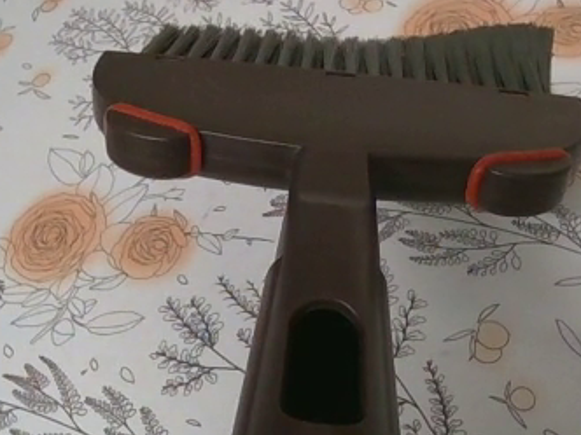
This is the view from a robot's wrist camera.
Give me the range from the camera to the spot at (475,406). Around 18.9 cm.
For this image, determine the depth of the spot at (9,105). 30.4 cm or so.
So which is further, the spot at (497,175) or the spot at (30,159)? Looks like the spot at (30,159).
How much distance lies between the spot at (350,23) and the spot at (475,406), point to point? approx 16.5 cm
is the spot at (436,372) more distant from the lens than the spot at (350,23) nope
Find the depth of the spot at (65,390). Approximately 22.0 cm.
